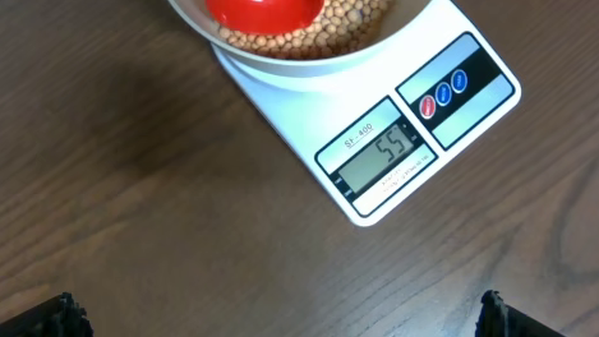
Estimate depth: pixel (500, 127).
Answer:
311 mm
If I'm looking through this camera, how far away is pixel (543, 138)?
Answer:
311 mm
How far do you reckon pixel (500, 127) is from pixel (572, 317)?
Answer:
142 mm
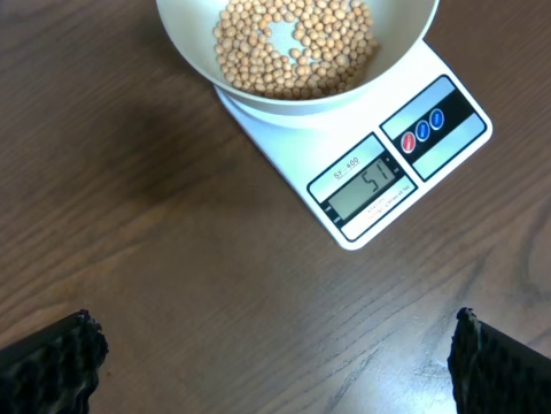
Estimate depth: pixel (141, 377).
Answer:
290 mm
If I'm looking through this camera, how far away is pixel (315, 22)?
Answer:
276 mm
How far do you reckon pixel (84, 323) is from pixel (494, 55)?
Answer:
360 mm
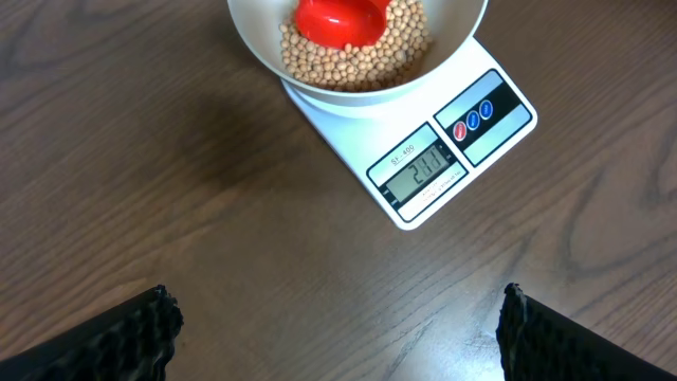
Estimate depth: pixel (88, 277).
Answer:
299 mm
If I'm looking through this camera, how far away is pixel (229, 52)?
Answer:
324 mm
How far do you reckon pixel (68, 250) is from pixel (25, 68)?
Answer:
184 mm
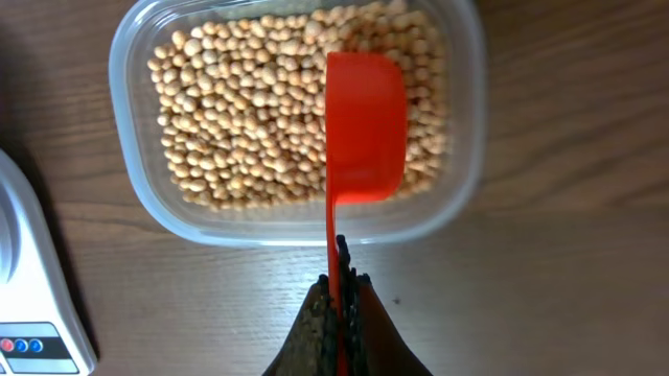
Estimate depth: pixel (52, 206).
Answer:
258 mm
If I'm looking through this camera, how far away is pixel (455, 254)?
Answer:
221 mm
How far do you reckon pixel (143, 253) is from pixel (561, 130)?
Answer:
295 mm
